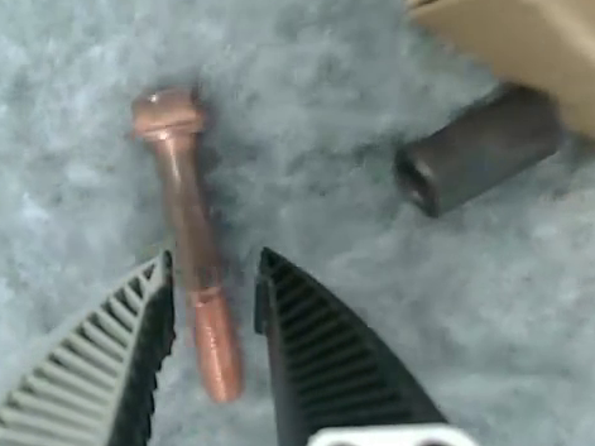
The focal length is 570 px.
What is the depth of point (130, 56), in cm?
12.4
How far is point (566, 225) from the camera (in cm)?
13.4
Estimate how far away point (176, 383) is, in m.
0.136
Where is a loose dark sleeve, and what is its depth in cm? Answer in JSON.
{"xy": [476, 149], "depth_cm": 12.0}
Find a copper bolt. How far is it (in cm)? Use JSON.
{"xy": [190, 234], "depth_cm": 12.2}
